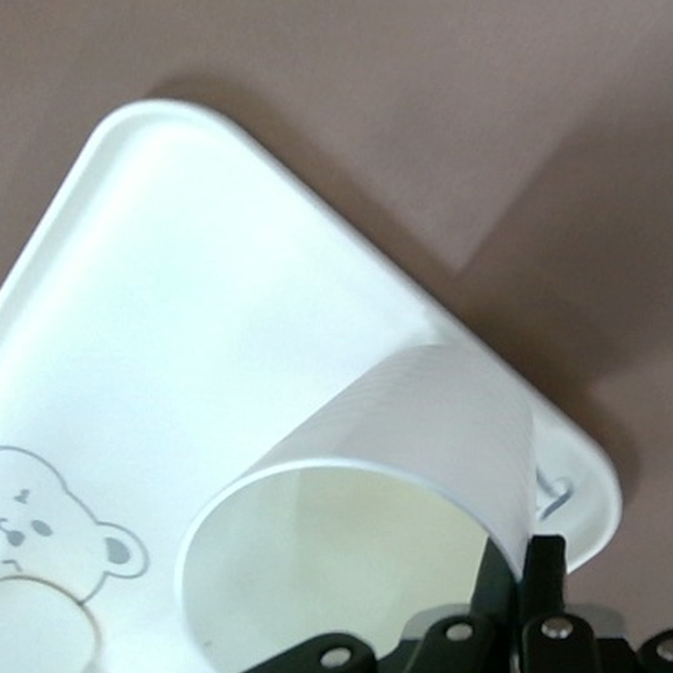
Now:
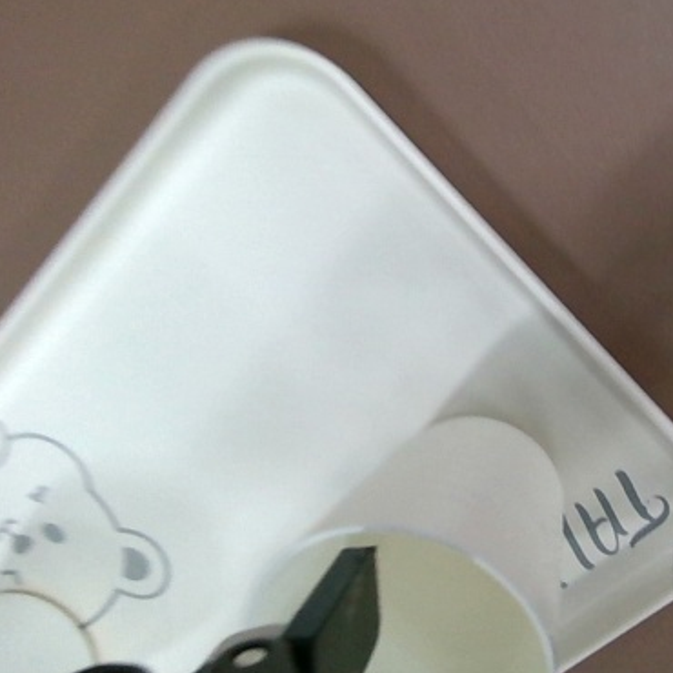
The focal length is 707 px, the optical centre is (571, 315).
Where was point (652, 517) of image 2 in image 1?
[558, 495]
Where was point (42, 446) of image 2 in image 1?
[17, 456]
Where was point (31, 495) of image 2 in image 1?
[16, 497]
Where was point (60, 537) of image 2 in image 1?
[48, 531]
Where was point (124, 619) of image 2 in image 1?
[115, 596]
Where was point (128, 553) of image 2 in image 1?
[109, 542]
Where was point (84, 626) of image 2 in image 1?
[82, 603]
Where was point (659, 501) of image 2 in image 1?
[563, 482]
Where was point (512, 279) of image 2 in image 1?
[411, 300]
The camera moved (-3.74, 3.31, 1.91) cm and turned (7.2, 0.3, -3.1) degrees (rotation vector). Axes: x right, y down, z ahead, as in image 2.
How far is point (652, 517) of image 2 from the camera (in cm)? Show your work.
Match in image 1: (558, 495)
Lens distortion: small
With the camera's turn undone = (558, 495) rotated by (-7.2, -0.3, 3.1) degrees = (541, 592)
Disparity in x = 541 - 652 = -111 px
Pixels from centre = 541 - 571 = -30 px
Depth = (focal length * move right - pixels from centre * move ahead) / disparity = (707 * (-3.74) - (-30) * 1.91) / (-111) = (-2644.18 - (-57.3)) / (-111) = -2586.88 / (-111) = 23.3 cm
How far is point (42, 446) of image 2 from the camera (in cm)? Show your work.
Match in image 1: (17, 456)
Lens distortion: too large to triangulate
Estimated depth ~ 26.2 cm
